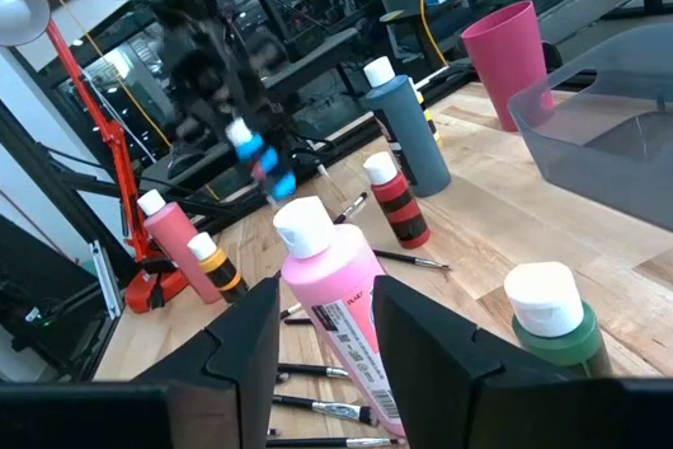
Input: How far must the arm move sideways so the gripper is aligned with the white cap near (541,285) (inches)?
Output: I'd say 3.7in right.
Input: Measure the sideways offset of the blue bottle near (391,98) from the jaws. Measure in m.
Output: 0.095m right, more or less.
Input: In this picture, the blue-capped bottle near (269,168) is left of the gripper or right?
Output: I'm going with left.
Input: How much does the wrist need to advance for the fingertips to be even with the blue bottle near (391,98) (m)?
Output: Looks like 0.365m.
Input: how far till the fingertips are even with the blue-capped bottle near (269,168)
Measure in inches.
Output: 14.8in forward.
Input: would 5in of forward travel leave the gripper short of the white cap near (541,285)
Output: No
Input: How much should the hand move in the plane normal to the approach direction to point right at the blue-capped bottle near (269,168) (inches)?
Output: Move 1.5in left and 2.2in down.
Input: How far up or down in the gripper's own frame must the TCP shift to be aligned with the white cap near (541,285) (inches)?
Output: Move 1.2in down.
